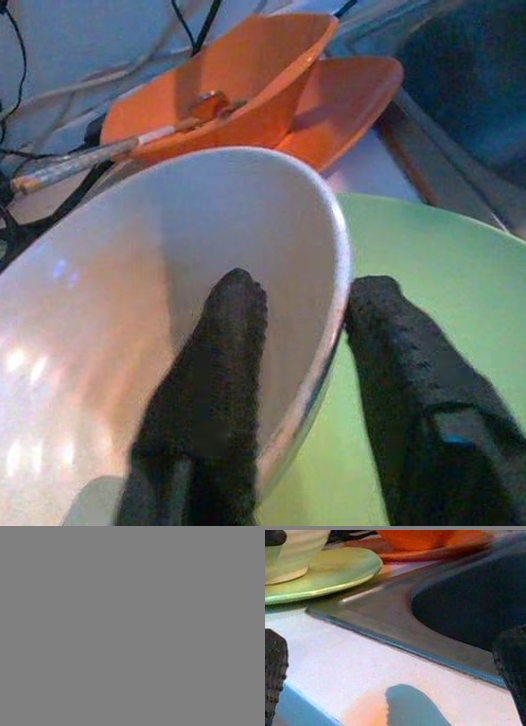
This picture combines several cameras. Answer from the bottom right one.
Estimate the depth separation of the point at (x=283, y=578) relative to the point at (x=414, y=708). 173 mm farther.
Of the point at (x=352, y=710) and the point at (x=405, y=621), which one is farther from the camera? The point at (x=405, y=621) is further away.
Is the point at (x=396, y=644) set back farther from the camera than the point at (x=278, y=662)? Yes
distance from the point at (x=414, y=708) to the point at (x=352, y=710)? It comes to 29 mm.
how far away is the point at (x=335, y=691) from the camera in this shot It's about 164 mm away.
